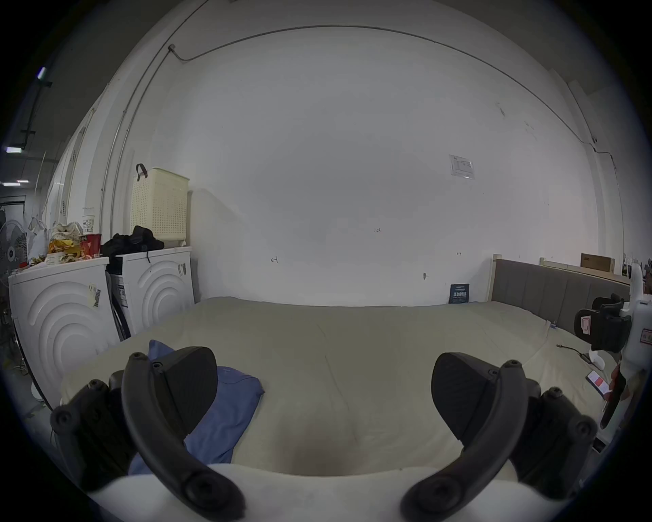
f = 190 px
**Which is nearer in depth, point (261, 188) or point (166, 258)?**
point (166, 258)

**Estimate how far from the lens point (196, 133) is. I need it in centimetres. No need to be exact.**
113

**i need the depth for point (182, 156)
I need it in centimetres. No need to be exact.**
116

**farther from camera: point (296, 311) than point (249, 281)? (Y/N)**
N

**Range to point (396, 132)? I need it in centimetres. No need to be exact.**
107

